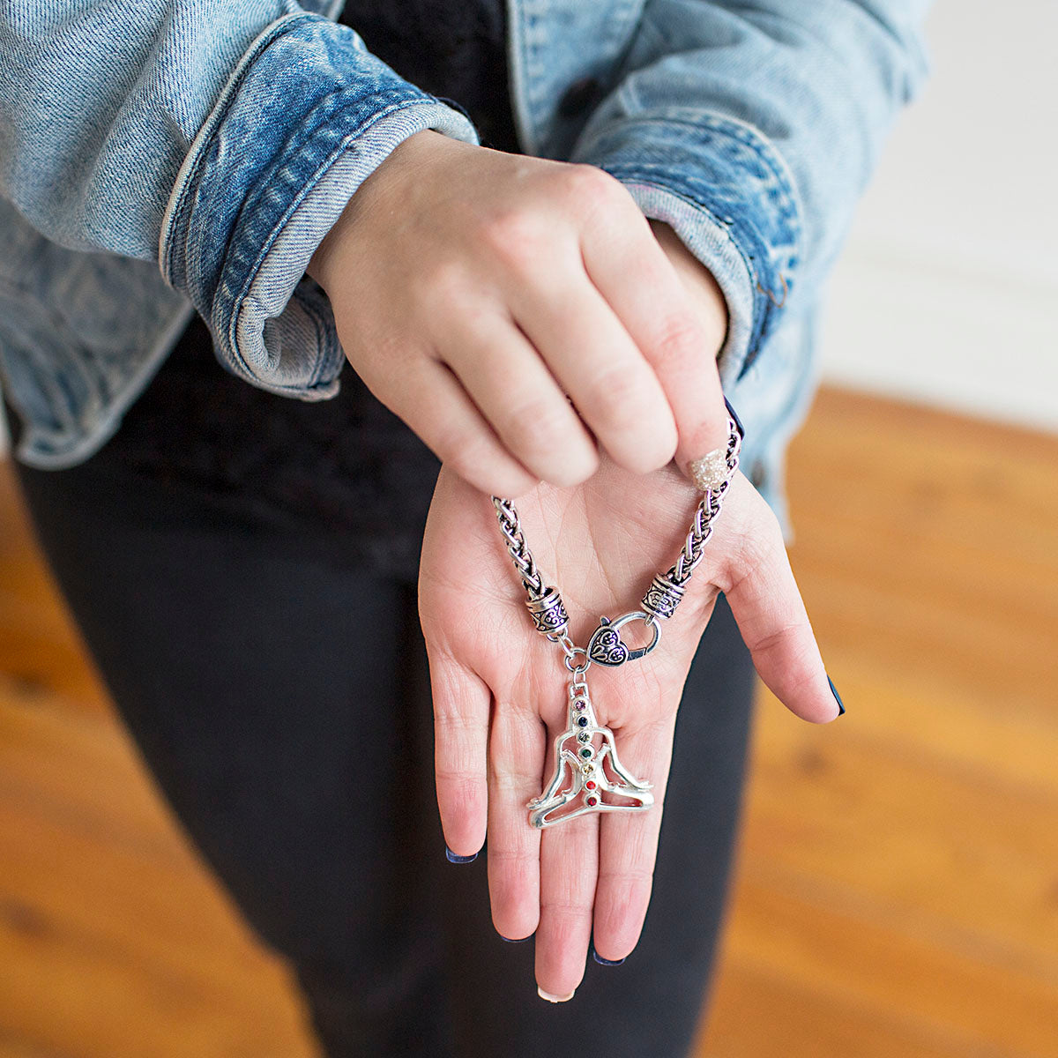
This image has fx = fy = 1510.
Camera distance of point (583, 858)?
Options: 0.17 m | 0.29 m | 0.10 m | 0.51 m
0.51 m
Work out how far the jacket cuff at (286, 195) is from the lobster clasp at (613, 642).
Options: 0.09 m | 0.18 m
0.18 m
is the lobster clasp at (613, 642) further away than 0.2 m from cam
Options: Yes | No
Yes
Say the depth of the meditating figure charm at (586, 769).
Options: 0.50 m | 0.96 m
0.50 m
Tell me how far it is between point (343, 771) and the meditating figure charm at (586, 769).
Options: 0.04 m | 0.08 m | 0.17 m
0.17 m
Checking: how far is the jacket cuff at (286, 195) from my camera right now?
Options: 0.84 m | 0.24 m | 0.13 m | 0.45 m
0.45 m
